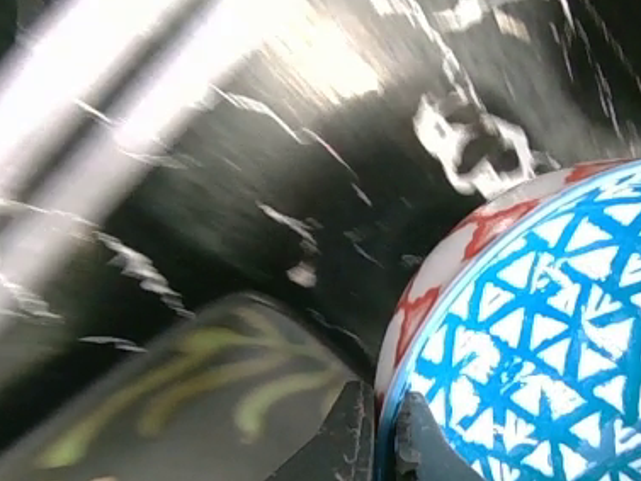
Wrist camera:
[request] Estimate the real-world distance between the spot at (524, 254) and the spot at (534, 322). (Unit: centimeters)
[reply] Approximately 2.3 centimetres.
[request] Based on this photo, what's the distance between the spot at (240, 170) and the spot at (157, 199) (centimeters)?
[reply] Approximately 2.3 centimetres.
[request] Estimate how far from the lens the spot at (206, 344) is. (Unit: centimeters)
[reply] Approximately 17.7 centimetres.
[request] Work out how far the spot at (524, 254) is from the camera's viewpoint. (Unit: centimeters)
[reply] Approximately 15.9 centimetres.
[request] What's the camera depth reading for the spot at (240, 170) (centimeters)?
[reply] Approximately 18.2 centimetres.
[request] Camera-to-spot at (466, 209) range (centimeters)?
[reply] Approximately 20.0 centimetres.
[request] The spot at (534, 322) is how far from the camera (centimeters)?
[reply] Approximately 17.0 centimetres.
